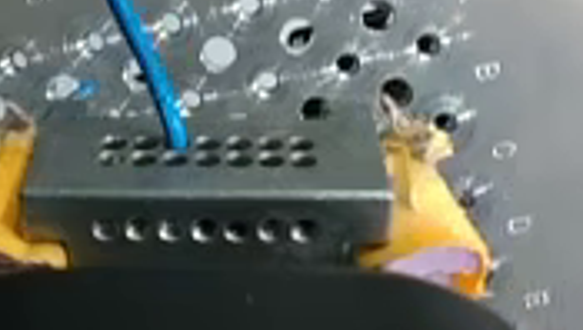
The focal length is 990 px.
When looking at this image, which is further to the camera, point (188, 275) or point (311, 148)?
point (311, 148)

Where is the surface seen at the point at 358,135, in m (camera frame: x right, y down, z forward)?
(0.008, -0.004, 0.125)

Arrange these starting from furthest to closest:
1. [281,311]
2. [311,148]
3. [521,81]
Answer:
[521,81] > [311,148] > [281,311]

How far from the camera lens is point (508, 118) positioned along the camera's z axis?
0.823 feet

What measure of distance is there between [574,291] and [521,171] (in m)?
0.034

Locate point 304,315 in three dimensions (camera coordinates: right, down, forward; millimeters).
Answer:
(1, 13, 85)

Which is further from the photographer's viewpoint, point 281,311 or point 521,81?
point 521,81

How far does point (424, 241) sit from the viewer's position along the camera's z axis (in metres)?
0.118

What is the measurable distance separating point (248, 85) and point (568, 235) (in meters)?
0.088

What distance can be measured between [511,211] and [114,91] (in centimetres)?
10.3

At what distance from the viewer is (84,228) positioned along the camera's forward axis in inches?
4.55

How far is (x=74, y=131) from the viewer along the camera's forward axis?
0.411ft

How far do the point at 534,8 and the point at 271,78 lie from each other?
65 millimetres

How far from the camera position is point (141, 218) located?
11.7 cm

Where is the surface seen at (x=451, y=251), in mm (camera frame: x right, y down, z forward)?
(18, 10, 118)

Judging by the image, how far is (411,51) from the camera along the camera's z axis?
0.246m

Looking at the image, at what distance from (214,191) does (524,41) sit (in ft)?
0.495

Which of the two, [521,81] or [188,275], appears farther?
[521,81]

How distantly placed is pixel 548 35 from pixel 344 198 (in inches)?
5.79

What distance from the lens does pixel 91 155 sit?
120mm

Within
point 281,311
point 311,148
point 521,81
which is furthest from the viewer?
point 521,81

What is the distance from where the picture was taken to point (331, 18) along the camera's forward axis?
243mm

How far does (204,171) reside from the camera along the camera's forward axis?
0.387 ft
